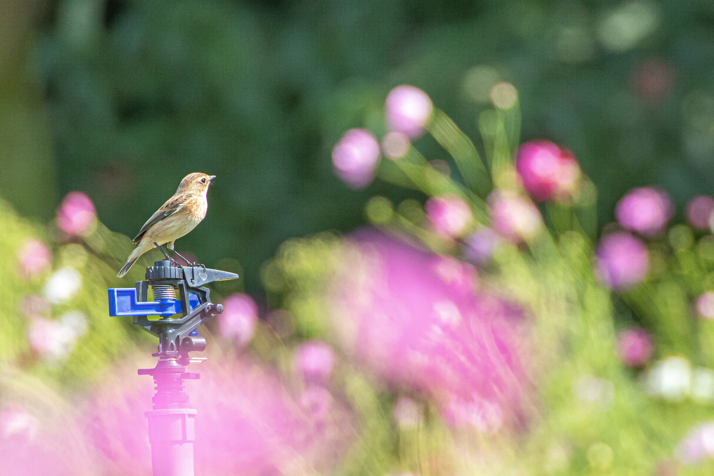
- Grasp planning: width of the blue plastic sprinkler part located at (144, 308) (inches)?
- That'd be about 1.1 in.
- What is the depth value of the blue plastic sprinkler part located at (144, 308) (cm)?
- Maybe 110.0 cm.
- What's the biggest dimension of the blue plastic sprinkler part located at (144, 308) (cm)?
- It's 9.0 cm long.
